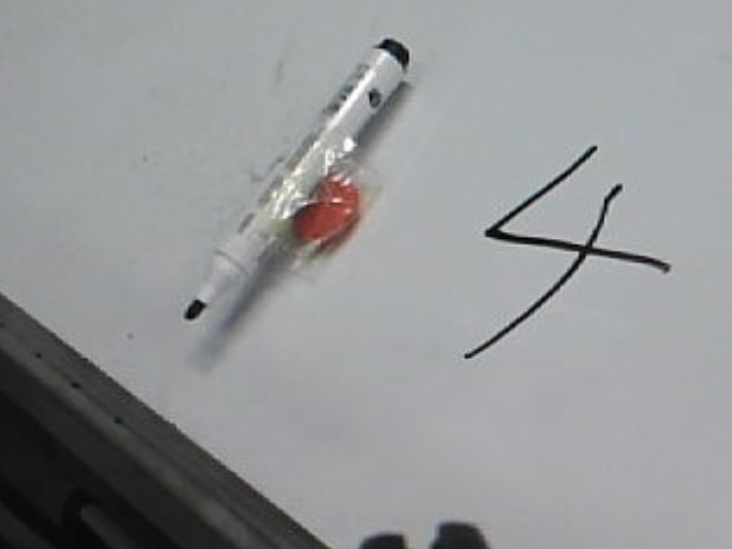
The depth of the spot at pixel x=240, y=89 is 49 cm.
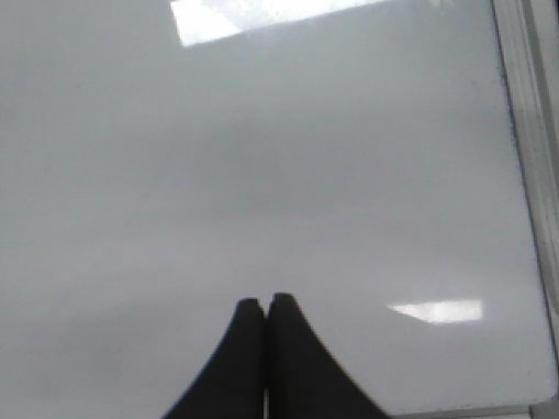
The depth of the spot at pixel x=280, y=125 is 19 cm.
